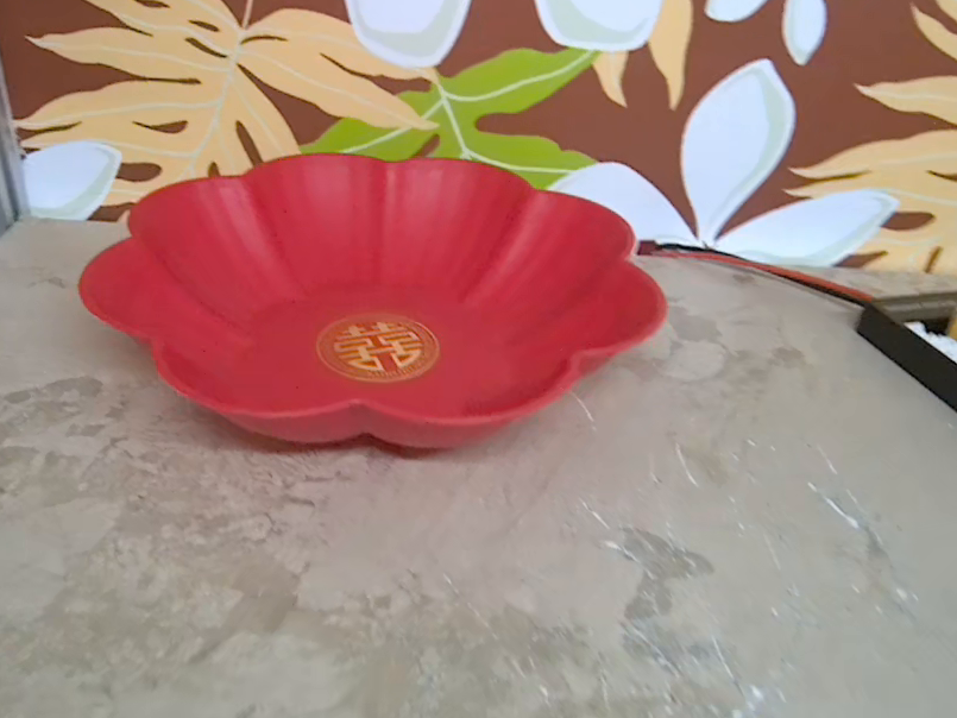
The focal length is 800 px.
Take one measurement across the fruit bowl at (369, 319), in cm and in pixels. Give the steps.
Actual size ≈ 23.9 cm
Opposite edges: (80, 289), (665, 312)
Apparent size = √((665 − 80)² + (312 − 289)²) = 585 px
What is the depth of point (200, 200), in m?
0.418
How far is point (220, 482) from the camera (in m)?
0.315
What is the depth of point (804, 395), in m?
0.378
